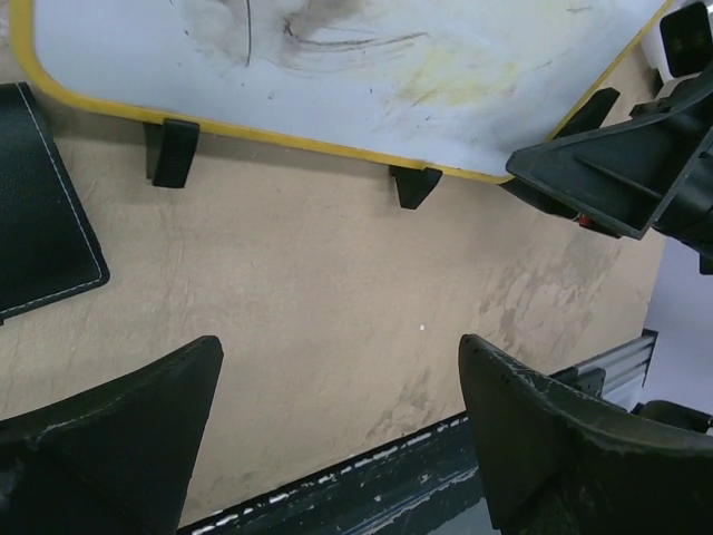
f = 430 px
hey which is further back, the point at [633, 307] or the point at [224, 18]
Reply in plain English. The point at [633, 307] is deeper.
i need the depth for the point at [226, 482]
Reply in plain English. Maybe 10.4 in.
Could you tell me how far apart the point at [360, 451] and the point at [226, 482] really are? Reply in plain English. The distance is about 4.3 in.
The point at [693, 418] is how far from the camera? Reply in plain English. About 17.0 in from the camera.
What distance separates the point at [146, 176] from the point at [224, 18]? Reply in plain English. roughly 3.1 in
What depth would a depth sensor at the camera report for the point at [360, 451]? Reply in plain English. Maybe 13.2 in.
